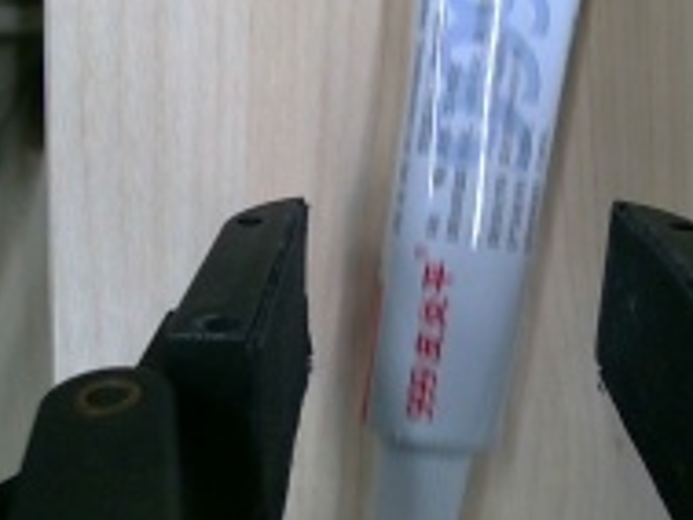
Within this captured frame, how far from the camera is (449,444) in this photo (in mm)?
126

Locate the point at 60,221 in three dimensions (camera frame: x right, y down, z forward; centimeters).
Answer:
(-4.7, -0.7, 13.4)

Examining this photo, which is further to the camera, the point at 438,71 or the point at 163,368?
the point at 438,71

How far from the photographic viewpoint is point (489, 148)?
114 mm

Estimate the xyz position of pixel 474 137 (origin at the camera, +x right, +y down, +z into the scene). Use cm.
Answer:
(1.9, -1.8, 11.4)

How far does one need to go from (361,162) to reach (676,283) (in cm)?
6.4

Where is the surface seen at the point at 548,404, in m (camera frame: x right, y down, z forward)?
(0.034, 0.024, 0.135)

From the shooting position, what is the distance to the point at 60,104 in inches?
5.17

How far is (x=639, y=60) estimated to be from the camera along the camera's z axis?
0.426 ft

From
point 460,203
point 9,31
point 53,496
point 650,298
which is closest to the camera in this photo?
point 53,496

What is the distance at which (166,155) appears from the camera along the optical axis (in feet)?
0.43

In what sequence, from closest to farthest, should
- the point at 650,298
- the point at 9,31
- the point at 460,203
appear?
the point at 650,298 → the point at 460,203 → the point at 9,31

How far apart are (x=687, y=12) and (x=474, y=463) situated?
84mm

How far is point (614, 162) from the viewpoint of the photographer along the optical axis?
132 mm

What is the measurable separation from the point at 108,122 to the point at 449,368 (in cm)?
6.8

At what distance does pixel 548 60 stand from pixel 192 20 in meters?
0.06

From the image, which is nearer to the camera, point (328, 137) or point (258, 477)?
point (258, 477)

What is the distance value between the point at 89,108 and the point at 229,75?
2.4 centimetres

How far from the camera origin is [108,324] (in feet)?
0.44

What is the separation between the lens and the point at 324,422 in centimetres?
13.6

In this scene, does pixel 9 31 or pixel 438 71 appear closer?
pixel 438 71

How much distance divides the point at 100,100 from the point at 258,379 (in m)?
0.08

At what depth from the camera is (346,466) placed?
137 millimetres
